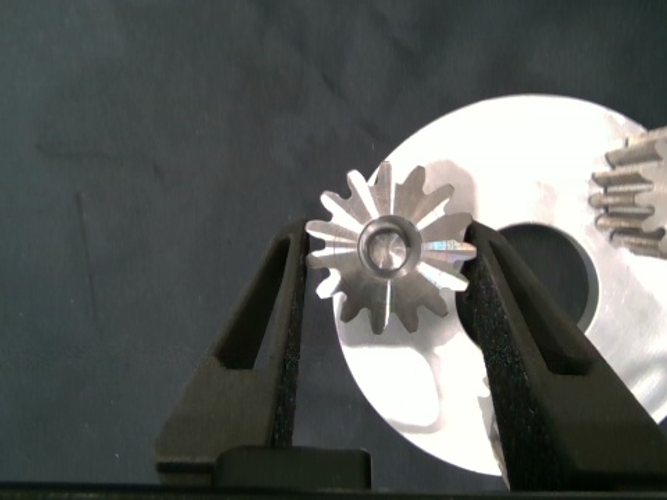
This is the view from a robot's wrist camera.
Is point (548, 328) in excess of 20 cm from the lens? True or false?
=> false
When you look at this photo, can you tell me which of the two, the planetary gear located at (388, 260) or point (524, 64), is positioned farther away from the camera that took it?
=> point (524, 64)
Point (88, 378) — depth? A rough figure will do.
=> roughly 18 cm
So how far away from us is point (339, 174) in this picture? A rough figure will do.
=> roughly 16 cm
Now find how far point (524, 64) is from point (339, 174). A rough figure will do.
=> roughly 8 cm
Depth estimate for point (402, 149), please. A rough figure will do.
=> roughly 15 cm
